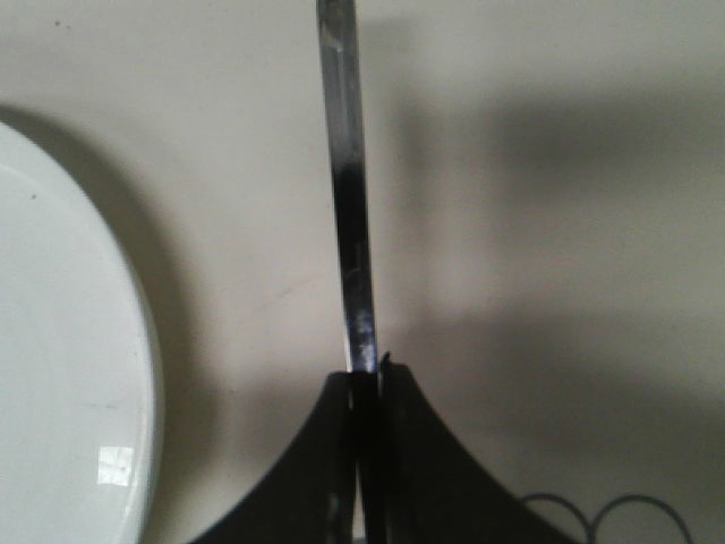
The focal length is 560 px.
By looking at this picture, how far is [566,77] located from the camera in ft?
0.498

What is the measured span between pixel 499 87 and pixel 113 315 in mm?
125

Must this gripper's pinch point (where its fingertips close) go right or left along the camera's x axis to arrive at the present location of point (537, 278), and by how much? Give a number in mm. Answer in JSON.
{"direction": "right", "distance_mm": 44}

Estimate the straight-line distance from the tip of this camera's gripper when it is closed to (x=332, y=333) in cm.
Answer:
3.8

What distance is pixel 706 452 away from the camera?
0.135 metres

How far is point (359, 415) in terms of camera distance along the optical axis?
0.106 meters

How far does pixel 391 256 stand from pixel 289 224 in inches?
1.18

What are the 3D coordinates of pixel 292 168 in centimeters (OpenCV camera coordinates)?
(-1.9, -2.6, 15.9)

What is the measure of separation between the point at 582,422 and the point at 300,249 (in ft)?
0.281

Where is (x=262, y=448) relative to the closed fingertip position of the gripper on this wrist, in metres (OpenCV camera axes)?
(-0.029, 0.018, 0.032)

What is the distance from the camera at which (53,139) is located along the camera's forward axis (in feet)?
0.557

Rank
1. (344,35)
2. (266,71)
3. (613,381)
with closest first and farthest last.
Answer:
1. (344,35)
2. (613,381)
3. (266,71)

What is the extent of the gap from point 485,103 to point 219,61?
0.079 metres

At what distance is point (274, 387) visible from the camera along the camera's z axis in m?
0.150

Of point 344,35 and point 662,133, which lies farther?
point 662,133

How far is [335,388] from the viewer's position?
0.340 ft

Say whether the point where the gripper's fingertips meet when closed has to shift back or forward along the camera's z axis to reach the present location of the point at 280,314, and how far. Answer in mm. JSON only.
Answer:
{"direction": "forward", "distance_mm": 37}

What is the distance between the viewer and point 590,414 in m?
0.141

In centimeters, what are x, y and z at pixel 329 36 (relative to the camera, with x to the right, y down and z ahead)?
(-0.5, -4.0, 10.2)

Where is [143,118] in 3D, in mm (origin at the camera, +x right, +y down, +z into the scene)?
(-64, -42, 166)

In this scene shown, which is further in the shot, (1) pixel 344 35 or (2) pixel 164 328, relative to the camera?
(2) pixel 164 328

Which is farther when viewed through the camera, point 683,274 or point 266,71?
point 266,71

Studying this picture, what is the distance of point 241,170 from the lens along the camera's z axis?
161 mm

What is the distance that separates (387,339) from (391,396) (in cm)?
5.1

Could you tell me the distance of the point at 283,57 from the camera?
0.164 m

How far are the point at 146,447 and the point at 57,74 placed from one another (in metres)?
0.115

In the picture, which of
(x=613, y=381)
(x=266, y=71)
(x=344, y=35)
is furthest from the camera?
(x=266, y=71)
